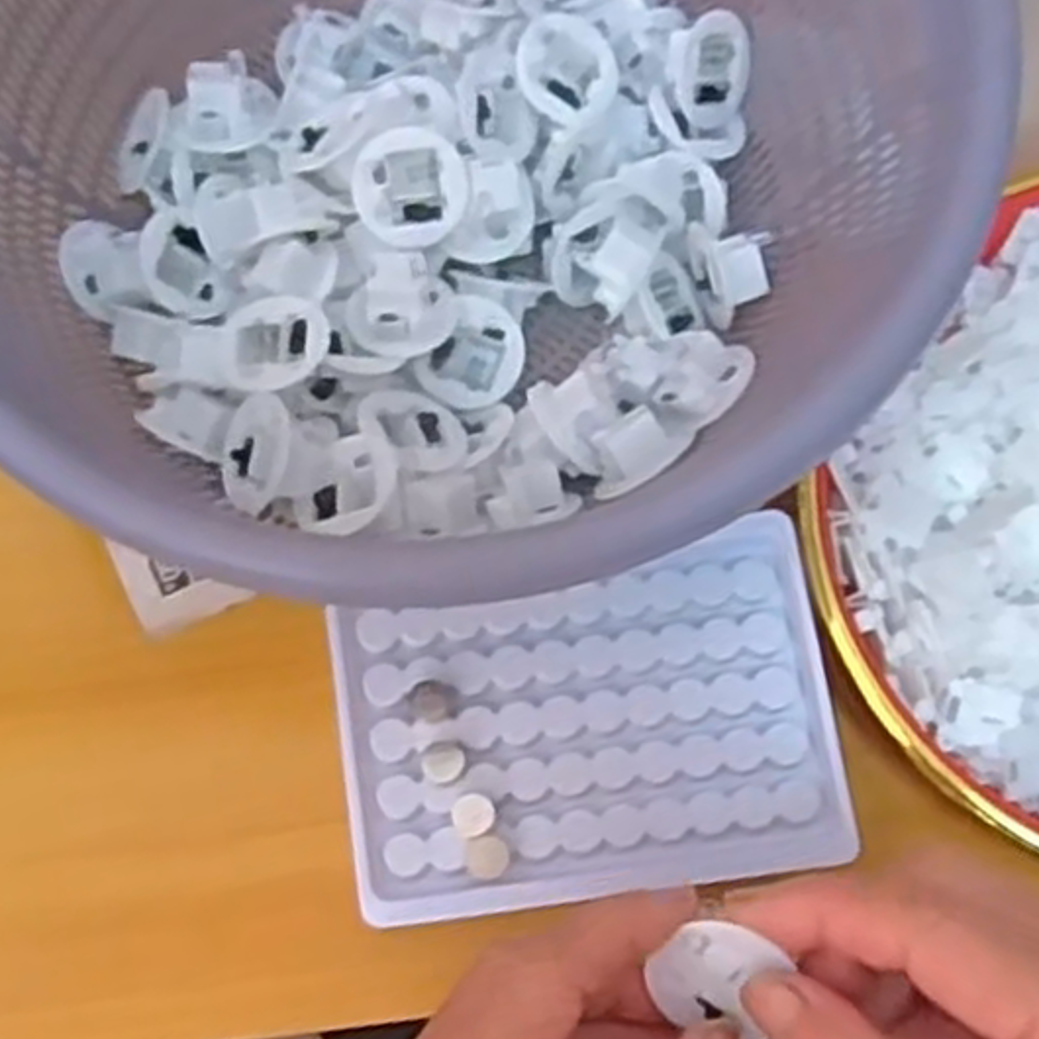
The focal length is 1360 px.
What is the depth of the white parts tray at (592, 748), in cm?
36.7
